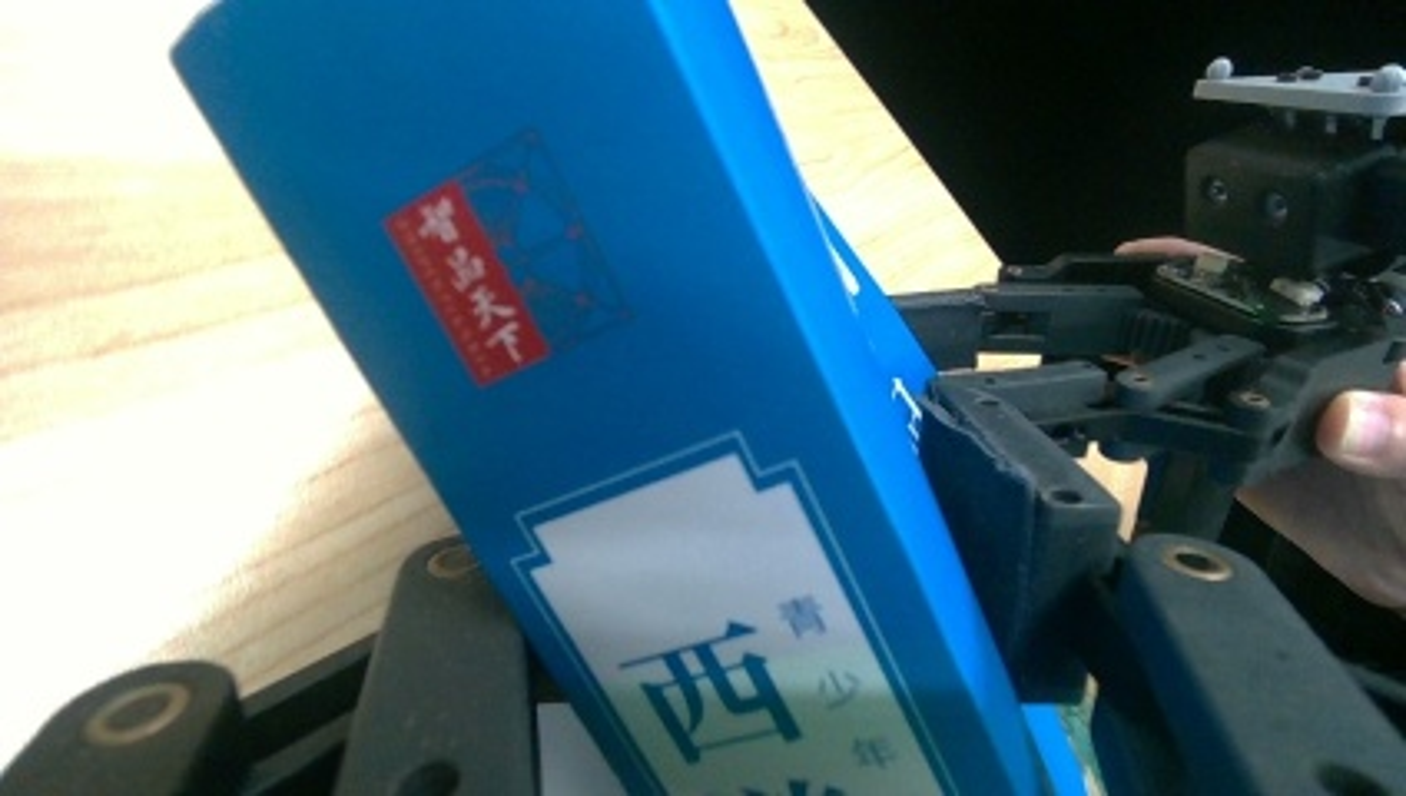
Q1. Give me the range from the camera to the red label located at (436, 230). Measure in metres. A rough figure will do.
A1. The red label located at (436, 230) sits about 0.05 metres away.

